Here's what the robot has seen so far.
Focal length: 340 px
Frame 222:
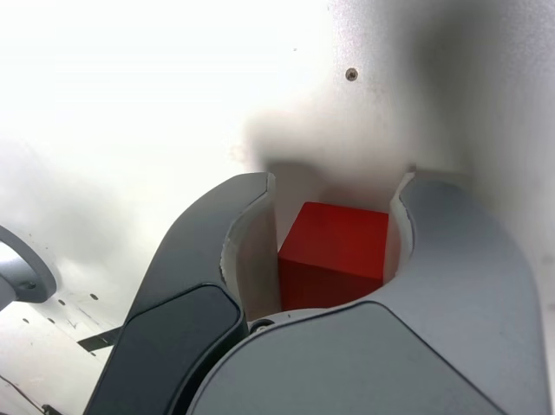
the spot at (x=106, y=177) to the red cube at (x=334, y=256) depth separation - 8.2 cm
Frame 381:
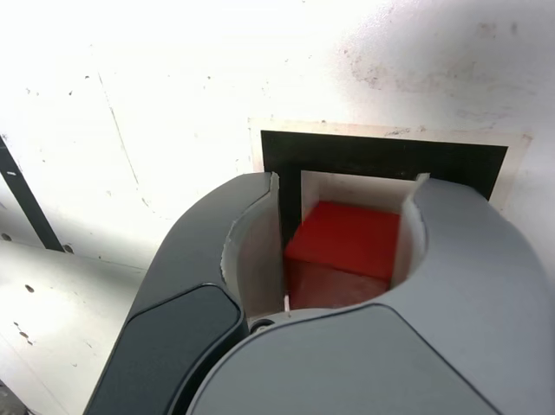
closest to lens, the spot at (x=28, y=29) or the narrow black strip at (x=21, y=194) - the spot at (x=28, y=29)
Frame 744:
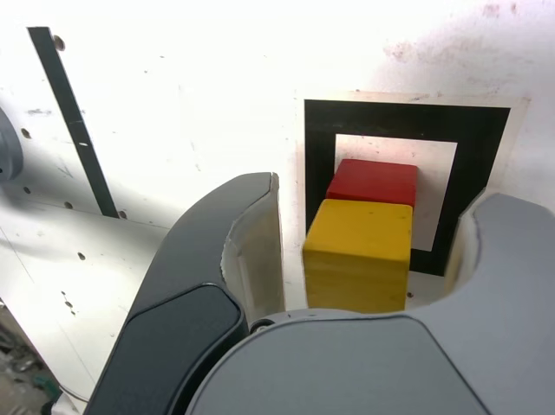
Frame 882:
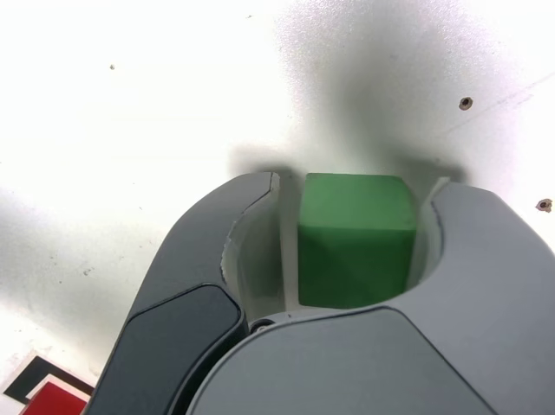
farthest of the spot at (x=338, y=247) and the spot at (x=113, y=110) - the spot at (x=113, y=110)
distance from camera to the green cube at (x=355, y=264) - 11.7 cm
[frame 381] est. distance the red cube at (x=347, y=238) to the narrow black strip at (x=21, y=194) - 22.8 cm
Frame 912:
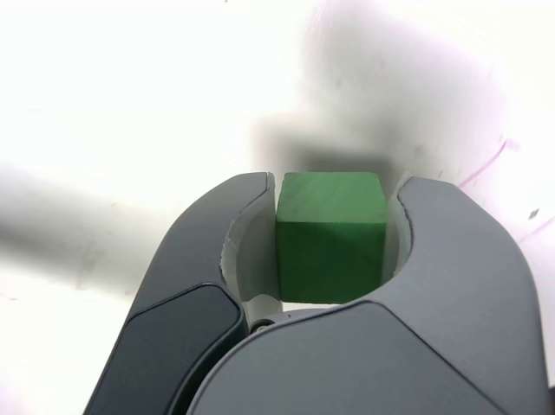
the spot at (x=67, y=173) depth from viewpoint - 25.2 cm
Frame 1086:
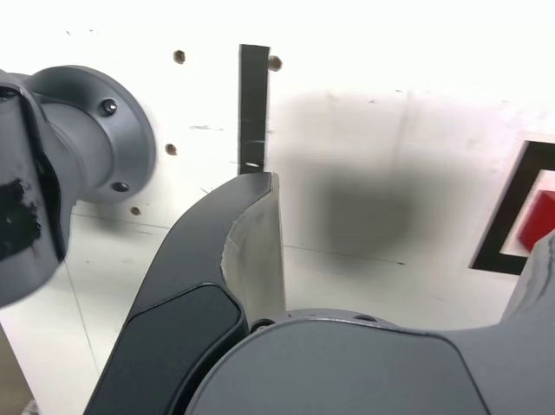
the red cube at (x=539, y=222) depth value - 24.2 cm
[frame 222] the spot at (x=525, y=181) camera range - 12.4 cm
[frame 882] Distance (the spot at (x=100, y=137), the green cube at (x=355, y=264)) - 12.8 cm
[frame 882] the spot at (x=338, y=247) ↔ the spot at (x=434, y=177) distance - 5.8 cm
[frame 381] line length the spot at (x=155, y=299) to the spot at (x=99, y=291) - 24.1 cm
